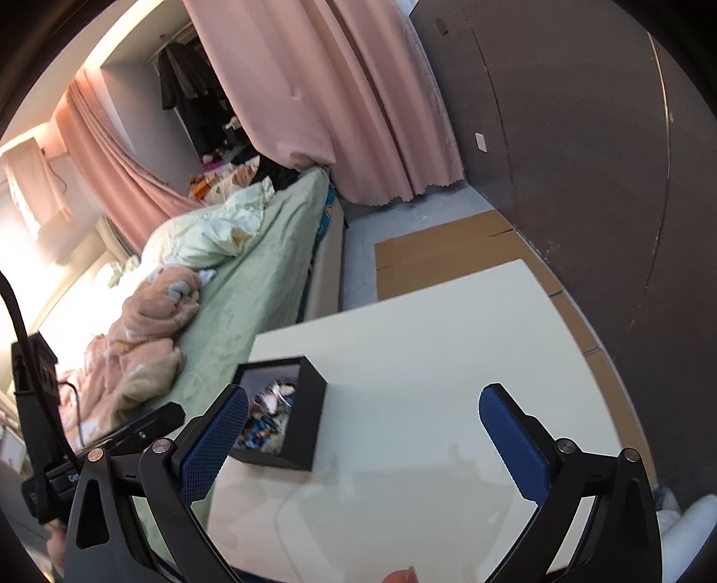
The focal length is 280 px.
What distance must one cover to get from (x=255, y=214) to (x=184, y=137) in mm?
1860

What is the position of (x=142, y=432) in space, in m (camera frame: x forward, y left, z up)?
(0.114, 0.132, -0.075)

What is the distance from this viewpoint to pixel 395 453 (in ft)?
0.758

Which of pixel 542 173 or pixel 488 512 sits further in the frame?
pixel 542 173

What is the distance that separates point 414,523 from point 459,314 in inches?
9.19

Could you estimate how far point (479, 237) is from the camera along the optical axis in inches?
44.03

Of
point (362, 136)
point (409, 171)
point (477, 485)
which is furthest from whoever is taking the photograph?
point (409, 171)

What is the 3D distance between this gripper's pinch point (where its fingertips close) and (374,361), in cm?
19.2

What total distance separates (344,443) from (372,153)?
1.519 meters

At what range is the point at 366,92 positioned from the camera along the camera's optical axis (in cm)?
109.9

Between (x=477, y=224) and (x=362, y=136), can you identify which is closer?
(x=477, y=224)

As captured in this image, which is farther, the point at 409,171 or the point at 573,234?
the point at 409,171

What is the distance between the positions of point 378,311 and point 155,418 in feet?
0.986

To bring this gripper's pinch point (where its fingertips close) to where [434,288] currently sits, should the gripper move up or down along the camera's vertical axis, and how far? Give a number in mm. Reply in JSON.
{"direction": "up", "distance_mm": 64}

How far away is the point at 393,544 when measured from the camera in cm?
16.6

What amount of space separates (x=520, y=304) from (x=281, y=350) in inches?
13.03

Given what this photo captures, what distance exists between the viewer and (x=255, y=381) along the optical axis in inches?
13.06

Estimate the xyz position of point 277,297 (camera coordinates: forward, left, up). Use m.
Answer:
(0.579, 0.183, 0.024)

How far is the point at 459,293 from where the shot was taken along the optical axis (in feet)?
1.116

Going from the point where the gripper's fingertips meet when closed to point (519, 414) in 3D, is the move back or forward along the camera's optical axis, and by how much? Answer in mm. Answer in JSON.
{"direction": "back", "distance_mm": 51}

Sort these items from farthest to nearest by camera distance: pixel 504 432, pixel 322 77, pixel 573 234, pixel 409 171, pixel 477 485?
1. pixel 409 171
2. pixel 322 77
3. pixel 573 234
4. pixel 477 485
5. pixel 504 432

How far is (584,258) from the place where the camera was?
0.581 meters

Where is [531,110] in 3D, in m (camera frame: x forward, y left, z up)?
(0.526, -0.486, 0.571)

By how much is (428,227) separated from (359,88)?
83.8 centimetres

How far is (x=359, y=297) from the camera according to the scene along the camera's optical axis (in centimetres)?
114.1

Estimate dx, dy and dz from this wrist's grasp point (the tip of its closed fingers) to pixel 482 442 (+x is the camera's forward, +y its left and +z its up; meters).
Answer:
(0.076, -0.104, -0.080)

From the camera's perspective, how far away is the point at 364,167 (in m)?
1.425
